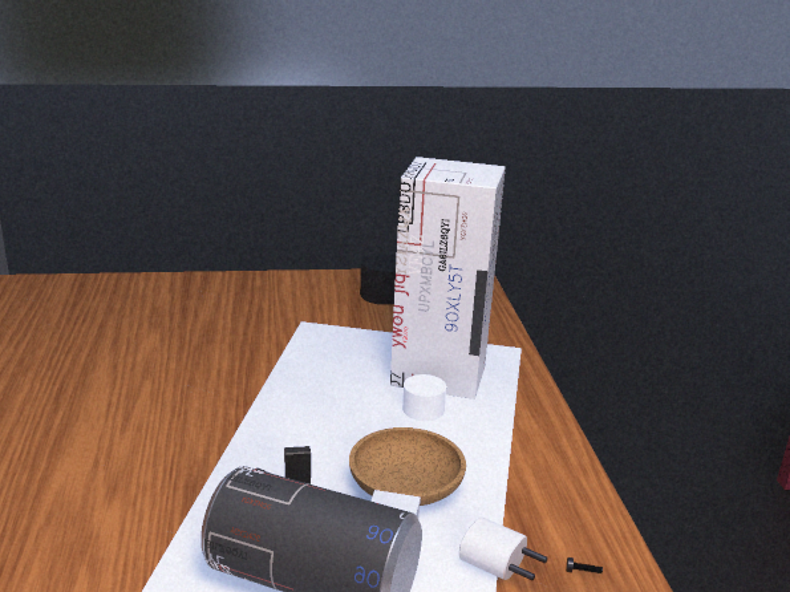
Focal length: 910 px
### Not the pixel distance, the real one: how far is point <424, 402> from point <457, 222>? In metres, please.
0.147 m

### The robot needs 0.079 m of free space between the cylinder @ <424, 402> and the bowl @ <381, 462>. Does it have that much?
No

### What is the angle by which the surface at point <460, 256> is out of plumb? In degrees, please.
0 deg

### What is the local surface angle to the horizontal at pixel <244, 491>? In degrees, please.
16 deg

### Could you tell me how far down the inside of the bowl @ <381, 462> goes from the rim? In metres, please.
0.019 m

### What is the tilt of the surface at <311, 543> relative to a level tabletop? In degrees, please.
48 deg

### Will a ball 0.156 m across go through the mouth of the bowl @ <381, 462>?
No

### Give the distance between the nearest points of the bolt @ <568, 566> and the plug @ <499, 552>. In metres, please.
0.015 m

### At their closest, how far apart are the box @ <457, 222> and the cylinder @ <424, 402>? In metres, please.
0.010 m

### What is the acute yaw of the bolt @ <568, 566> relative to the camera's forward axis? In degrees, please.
80 deg

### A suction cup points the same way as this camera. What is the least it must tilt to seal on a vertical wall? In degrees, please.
25 deg

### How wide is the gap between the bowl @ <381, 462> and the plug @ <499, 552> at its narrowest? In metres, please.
0.033 m

